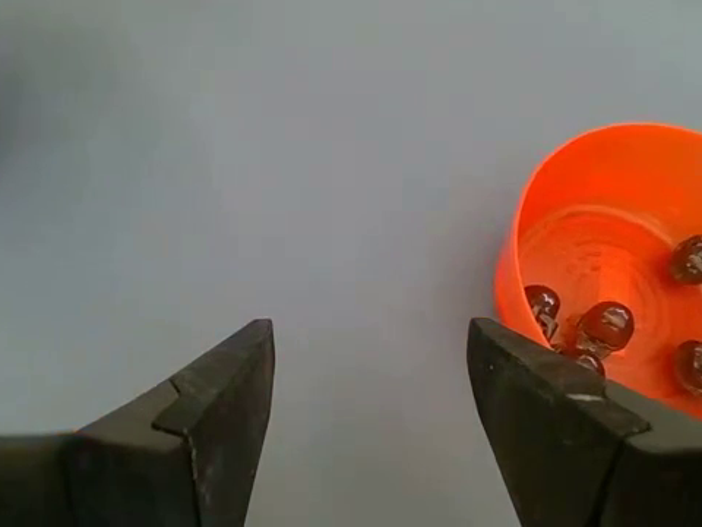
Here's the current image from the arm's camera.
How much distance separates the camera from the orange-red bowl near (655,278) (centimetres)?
20.7 centimetres.
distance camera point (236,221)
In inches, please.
8.1 inches.
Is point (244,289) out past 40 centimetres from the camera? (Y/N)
N.
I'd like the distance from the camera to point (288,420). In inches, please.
7.1 inches.
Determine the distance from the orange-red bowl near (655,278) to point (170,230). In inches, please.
8.2 inches.
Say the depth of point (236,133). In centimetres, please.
22.1 centimetres.
